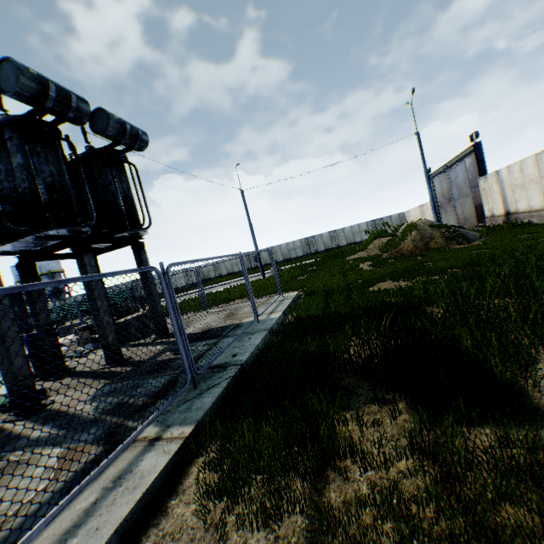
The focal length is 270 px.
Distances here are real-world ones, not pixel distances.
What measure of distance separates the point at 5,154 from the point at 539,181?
21783 millimetres

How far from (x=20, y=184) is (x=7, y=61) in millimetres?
2605

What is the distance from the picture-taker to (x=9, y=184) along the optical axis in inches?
267

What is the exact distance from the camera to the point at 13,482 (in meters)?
3.28

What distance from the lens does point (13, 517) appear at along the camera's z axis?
2691mm

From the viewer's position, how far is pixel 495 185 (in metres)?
17.8

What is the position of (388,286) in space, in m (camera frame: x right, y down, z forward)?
(3.98, 0.51, 9.27)

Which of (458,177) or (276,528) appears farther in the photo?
(458,177)

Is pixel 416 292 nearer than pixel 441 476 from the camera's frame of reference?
No

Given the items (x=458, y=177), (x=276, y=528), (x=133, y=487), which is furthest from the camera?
(x=458, y=177)

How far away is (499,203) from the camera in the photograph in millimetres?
17875

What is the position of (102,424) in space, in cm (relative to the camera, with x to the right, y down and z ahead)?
(-261, 235, 419)

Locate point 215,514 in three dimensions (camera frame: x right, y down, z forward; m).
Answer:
(-0.49, 2.10, 2.36)

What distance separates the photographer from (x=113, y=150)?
29.6 feet

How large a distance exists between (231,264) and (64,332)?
31.9 meters

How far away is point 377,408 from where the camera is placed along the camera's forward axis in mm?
3205

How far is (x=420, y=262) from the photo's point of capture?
464 inches

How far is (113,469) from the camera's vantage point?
9.95 ft

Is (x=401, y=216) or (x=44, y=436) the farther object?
(x=401, y=216)

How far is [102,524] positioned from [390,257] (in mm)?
15062

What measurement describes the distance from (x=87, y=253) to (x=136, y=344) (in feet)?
12.5

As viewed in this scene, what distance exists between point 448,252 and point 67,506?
1471 centimetres

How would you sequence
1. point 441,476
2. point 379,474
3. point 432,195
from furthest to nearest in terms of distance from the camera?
point 432,195 → point 379,474 → point 441,476
